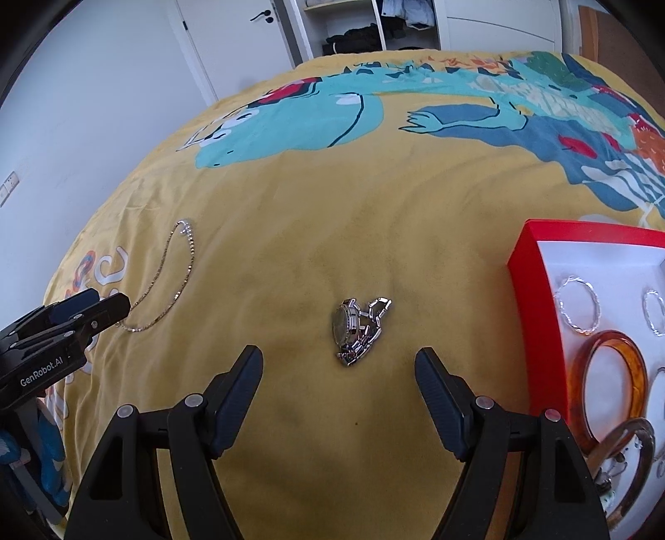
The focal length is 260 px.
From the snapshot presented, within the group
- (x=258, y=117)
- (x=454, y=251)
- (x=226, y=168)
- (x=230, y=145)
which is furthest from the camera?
(x=258, y=117)

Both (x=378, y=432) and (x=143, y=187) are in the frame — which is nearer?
(x=378, y=432)

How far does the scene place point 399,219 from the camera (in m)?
0.17

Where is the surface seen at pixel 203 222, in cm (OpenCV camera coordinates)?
(-13.5, -6.1, 22.6)

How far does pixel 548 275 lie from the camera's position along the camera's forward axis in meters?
0.09

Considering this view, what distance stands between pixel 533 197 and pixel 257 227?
222 mm

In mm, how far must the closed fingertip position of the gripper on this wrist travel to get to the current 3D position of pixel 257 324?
57

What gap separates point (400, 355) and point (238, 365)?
76 mm

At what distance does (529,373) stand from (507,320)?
0.03m

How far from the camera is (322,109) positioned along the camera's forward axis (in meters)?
0.34

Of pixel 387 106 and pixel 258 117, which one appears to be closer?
pixel 387 106

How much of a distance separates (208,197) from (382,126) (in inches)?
8.44

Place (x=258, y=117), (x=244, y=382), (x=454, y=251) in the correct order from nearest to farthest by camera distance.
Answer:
(x=244, y=382)
(x=454, y=251)
(x=258, y=117)

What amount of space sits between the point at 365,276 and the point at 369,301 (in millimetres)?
17

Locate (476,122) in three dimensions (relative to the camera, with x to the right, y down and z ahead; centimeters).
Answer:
(16.3, -19.1, 22.6)

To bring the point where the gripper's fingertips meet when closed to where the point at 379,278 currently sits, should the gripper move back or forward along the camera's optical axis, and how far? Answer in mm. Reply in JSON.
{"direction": "forward", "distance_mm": 20}

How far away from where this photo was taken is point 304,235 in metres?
0.18

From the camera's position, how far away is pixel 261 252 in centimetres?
18.2

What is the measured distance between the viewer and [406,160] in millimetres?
203

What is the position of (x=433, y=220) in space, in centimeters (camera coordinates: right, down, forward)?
(6.4, -4.2, 16.1)

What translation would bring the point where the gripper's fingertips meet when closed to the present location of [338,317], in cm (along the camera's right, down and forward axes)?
(-0.1, -1.7, 1.2)

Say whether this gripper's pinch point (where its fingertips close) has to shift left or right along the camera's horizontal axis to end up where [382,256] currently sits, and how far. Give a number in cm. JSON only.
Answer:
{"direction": "right", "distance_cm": 2.6}

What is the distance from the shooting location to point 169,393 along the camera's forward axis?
0.447ft

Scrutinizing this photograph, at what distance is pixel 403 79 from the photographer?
37.9cm

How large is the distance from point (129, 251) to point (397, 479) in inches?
14.12

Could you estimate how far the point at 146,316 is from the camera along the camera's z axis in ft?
0.59

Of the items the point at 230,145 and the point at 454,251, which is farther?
the point at 230,145
